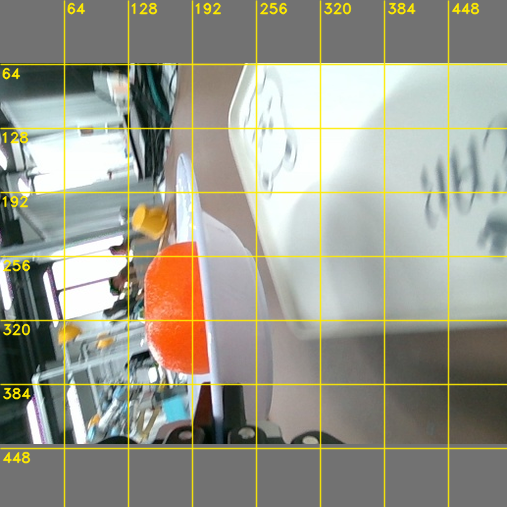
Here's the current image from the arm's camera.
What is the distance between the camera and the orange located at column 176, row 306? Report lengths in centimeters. Around 17.8 centimetres.
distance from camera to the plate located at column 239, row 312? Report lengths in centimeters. The depth is 16.2 centimetres.
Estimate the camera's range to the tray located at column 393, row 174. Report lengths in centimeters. Its depth is about 23.1 centimetres.
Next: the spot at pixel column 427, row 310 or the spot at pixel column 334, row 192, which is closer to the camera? The spot at pixel column 427, row 310 is in front.
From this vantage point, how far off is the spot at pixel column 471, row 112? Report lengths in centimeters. Approximately 17.5 centimetres.
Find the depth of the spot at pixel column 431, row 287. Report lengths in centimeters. Roughly 22.3 centimetres.
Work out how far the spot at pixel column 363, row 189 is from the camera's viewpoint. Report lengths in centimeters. Estimated at 26.1 centimetres.
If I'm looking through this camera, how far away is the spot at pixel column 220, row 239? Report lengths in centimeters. About 17.6 centimetres from the camera.
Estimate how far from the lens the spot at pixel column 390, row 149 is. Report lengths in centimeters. The depth is 22.8 centimetres.
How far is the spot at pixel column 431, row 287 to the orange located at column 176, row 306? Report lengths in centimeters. ~14.8 centimetres
